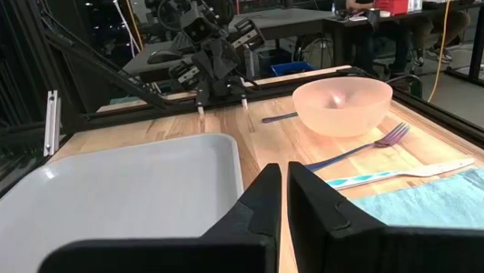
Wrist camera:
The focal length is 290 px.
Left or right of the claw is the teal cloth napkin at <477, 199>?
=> Right.
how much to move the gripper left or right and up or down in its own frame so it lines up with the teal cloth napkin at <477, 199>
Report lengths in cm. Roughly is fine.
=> 24 cm to the right, 14 cm down.
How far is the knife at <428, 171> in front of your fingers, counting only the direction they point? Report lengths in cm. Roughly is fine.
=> ~25 cm.
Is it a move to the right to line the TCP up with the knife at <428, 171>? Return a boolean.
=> True
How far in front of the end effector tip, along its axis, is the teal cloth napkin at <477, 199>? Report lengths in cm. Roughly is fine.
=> ~18 cm.
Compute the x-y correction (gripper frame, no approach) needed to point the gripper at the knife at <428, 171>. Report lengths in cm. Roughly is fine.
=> 22 cm to the right, 14 cm down.
